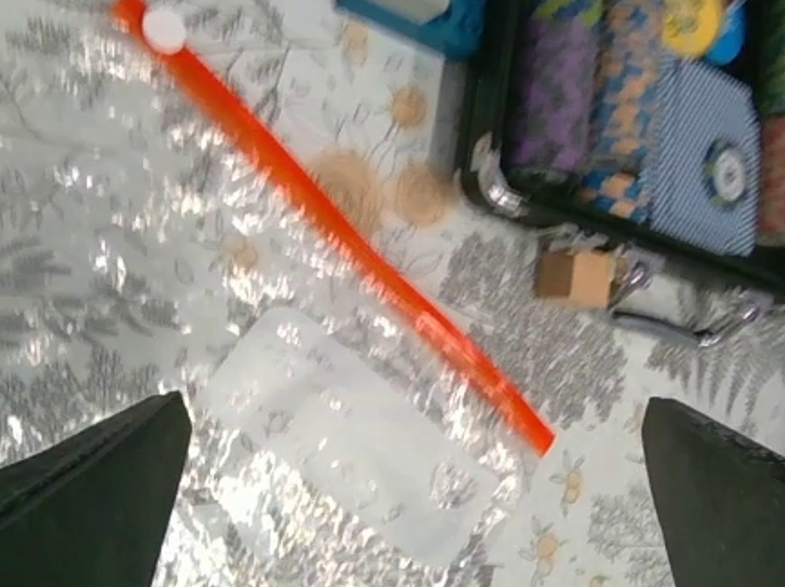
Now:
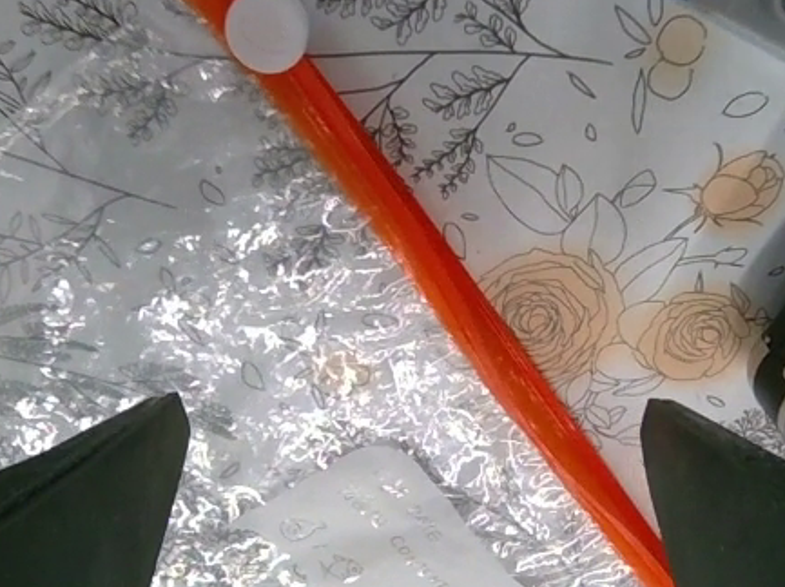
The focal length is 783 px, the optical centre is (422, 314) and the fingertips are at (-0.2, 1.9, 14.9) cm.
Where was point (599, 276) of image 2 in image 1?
[362, 165]
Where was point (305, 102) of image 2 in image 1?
[189, 72]
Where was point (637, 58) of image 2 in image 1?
[338, 46]
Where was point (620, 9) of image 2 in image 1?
[322, 23]
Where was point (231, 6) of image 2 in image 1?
[144, 17]
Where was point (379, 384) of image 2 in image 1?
[265, 259]
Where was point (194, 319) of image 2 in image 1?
[136, 234]
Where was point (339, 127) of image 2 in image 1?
[212, 85]
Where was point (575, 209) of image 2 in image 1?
[337, 127]
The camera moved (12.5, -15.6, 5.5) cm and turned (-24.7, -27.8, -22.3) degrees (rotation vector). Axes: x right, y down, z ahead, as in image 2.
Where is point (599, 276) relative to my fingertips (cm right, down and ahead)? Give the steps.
Match in image 1: (362, 165)
Lens distortion: small
Corrected for the turn = (362, 165) rotated by (24.7, 27.8, 22.3) degrees = (961, -214)
Parallax in y = -214 - 276 = -490 px
Pixels from centre = -214 - 314 = -528 px
Depth = (focal length · move down - pixels from centre · move ahead) / parallax = (783 · (-15.6) - (-528) · 5.5) / (-490) = (-12214.8 - (-2904)) / (-490) = -9310.8 / (-490) = 19.0 cm
Right of the camera = (x - centre x) · depth / focal length = (599 - 422) · 19.0 / 783 = 4.3 cm
Down from the camera = (y - centre y) · depth / focal length = (276 - 314) · 19.0 / 783 = -0.9 cm
From the fingertips = (right, down, depth) - fingertips = (4.3, -0.9, 19.0) - (-0.2, 1.9, 14.9) = (4.5, -2.8, 4.1) cm
Between the fingers? no
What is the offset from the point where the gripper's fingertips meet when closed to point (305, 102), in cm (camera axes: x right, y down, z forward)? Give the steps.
Match in image 1: (189, 72)
Lens distortion: small
Corrected for the turn = (189, 72) rotated by (24.7, 27.8, 22.3) degrees = (790, -404)
Parallax in y = -404 - 102 = -506 px
Pixels from centre = -404 - 314 = -718 px
Depth = (focal length · move down - pixels from centre · move ahead) / parallax = (783 · (-15.6) - (-718) · 5.5) / (-506) = (-12214.8 - (-3949)) / (-506) = -8265.8 / (-506) = 16.3 cm
Right of the camera = (x - centre x) · depth / focal length = (305 - 422) · 16.3 / 783 = -2.4 cm
Down from the camera = (y - centre y) · depth / focal length = (102 - 314) · 16.3 / 783 = -4.4 cm
From the fingertips = (right, down, depth) - fingertips = (-2.4, -4.4, 16.3) - (-0.2, 1.9, 14.9) = (-2.2, -6.3, 1.4) cm
Between the fingers? no
